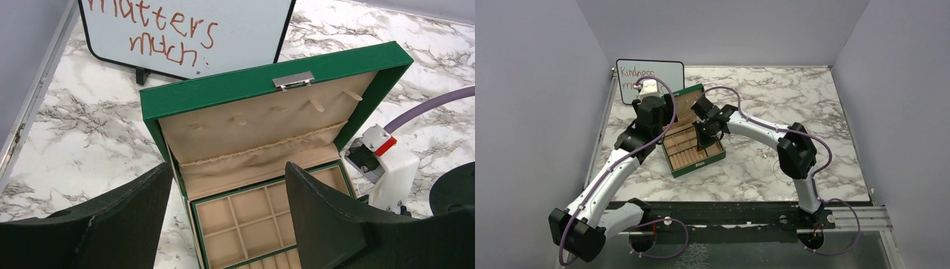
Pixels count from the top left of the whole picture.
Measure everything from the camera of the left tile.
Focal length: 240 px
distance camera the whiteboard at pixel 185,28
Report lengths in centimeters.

around 35 centimeters

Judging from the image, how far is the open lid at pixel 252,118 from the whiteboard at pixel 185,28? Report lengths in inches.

around 8 inches

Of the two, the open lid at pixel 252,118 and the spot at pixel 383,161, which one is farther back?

the open lid at pixel 252,118

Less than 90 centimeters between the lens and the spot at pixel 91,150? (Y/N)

Y

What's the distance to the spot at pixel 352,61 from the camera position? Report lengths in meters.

around 0.20 meters

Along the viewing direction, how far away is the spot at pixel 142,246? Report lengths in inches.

around 4 inches

